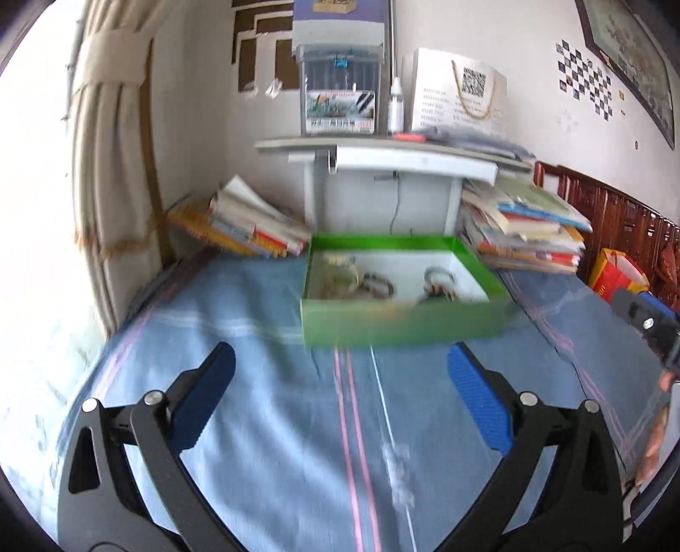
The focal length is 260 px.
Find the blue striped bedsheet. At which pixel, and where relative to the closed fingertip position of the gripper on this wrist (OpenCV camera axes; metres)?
[264,425], offset (-0.077, 0.124, 0.094)

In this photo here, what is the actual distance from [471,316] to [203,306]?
0.40 meters

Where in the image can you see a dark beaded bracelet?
[381, 283]

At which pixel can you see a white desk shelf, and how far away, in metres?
(395,153), 0.319 metres

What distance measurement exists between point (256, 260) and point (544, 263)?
25.62 inches

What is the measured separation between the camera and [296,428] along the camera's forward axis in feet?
0.74

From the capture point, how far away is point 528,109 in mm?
513

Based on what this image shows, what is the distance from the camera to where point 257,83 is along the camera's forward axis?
47.7cm

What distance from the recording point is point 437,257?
48.8 centimetres

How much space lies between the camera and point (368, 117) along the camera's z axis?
41.1 cm

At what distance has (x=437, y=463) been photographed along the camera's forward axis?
18.6 centimetres

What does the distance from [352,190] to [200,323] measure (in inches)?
18.31

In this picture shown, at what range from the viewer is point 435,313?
0.30 metres

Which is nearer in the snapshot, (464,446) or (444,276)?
(464,446)

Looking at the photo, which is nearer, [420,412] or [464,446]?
[464,446]

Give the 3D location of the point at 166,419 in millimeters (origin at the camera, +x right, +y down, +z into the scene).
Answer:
(-53, 46, 57)

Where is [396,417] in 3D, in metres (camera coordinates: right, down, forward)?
(0.059, 0.155, 0.238)

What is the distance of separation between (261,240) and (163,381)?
33.2 cm

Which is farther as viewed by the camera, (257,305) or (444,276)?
(444,276)

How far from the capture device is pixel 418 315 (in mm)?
298
